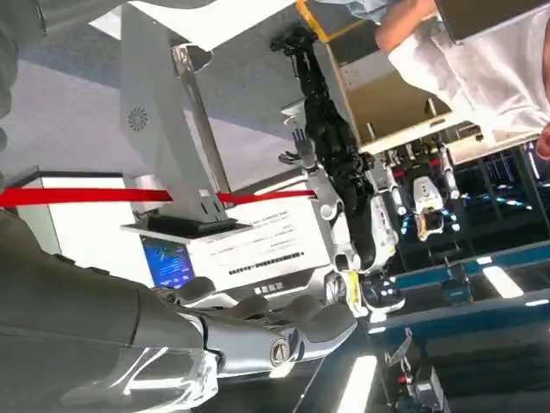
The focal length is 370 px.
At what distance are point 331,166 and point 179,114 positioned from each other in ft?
3.076

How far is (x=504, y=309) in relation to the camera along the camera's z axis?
12.199 ft

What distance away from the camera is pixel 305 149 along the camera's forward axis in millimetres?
2094

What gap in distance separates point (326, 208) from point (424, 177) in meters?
2.881

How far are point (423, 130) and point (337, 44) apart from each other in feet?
2.795

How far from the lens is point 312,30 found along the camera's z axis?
2.387m

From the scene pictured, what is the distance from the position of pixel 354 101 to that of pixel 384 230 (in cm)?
112.3

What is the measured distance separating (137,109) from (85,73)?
817 millimetres

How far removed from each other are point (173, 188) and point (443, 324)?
3512 mm

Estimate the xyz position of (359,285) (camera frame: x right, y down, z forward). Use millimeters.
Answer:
(479, 449, 2141)

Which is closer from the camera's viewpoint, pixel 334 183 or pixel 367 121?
pixel 334 183

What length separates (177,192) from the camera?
1.433 m

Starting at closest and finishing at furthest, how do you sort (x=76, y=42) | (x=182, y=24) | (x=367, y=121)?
(x=182, y=24) < (x=76, y=42) < (x=367, y=121)

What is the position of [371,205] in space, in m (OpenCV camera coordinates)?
(0.543, -0.007, 2.132)

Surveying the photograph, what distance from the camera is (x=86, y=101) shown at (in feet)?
7.568

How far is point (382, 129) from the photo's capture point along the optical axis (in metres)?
2.672

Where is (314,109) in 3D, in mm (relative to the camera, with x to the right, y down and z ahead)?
(229, -575, 2229)

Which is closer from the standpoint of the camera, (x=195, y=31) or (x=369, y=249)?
(x=195, y=31)

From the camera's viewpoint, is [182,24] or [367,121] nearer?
[182,24]

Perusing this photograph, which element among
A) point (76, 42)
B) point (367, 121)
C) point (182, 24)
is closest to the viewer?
point (182, 24)

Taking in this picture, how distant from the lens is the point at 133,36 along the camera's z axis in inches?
58.65

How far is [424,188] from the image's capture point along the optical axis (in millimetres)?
4441

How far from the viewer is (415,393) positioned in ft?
6.769
